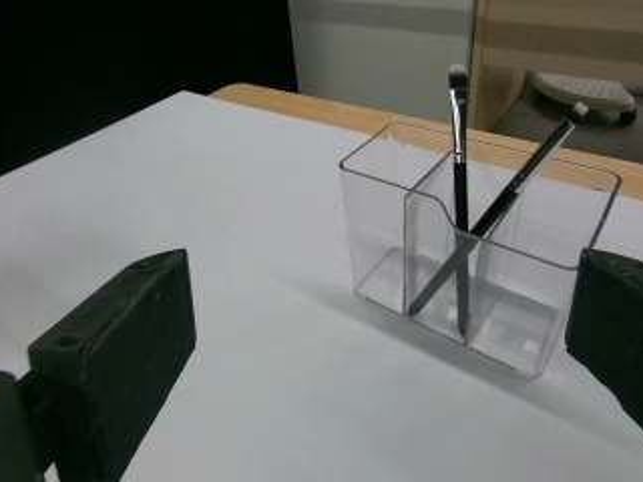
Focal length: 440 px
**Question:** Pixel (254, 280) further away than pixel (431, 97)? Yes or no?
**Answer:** No

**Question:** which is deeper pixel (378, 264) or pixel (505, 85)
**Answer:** Pixel (505, 85)

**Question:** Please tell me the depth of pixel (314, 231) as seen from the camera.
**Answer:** 35.7 centimeters

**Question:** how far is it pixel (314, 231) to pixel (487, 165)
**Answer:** 15.6 centimeters

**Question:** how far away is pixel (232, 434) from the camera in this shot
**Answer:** 23.4 centimeters

